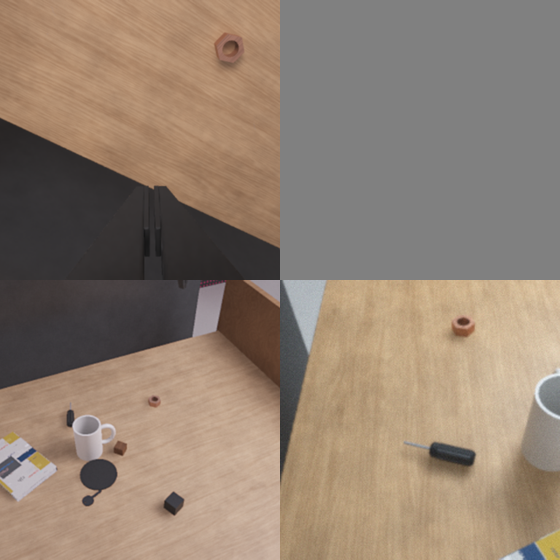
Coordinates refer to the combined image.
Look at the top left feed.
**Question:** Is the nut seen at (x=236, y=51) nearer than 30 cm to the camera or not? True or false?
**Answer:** false

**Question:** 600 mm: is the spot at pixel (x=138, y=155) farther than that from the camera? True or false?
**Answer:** false

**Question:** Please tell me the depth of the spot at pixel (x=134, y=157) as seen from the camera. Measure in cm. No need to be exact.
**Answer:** about 48 cm

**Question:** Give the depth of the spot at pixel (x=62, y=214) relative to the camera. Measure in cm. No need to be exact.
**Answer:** about 62 cm

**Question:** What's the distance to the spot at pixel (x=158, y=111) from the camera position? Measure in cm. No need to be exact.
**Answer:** about 45 cm

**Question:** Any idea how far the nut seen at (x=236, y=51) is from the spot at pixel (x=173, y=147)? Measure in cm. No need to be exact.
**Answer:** about 16 cm

